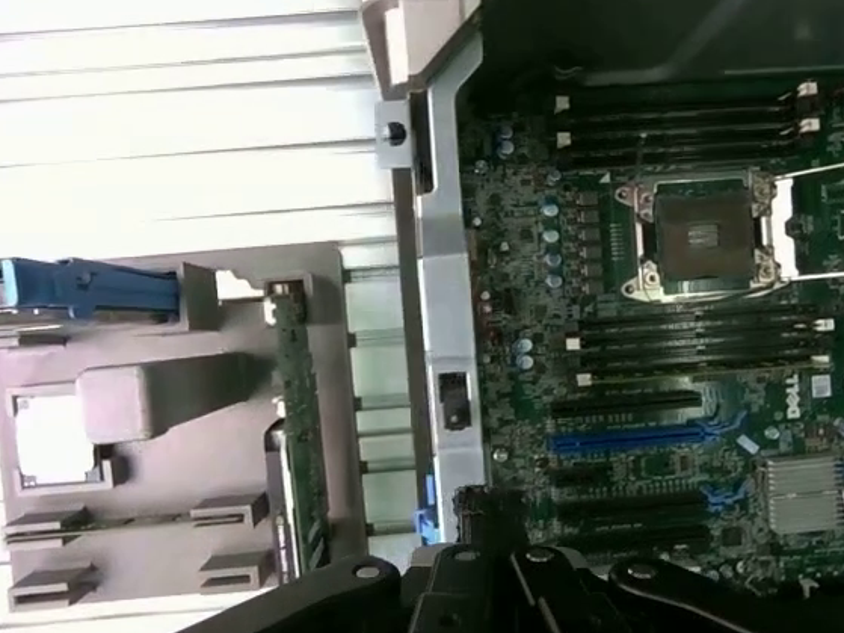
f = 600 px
How wide is the processor chip at (x=705, y=231) where the fingers would close on it? A rough figure will do. Answer: 6 cm
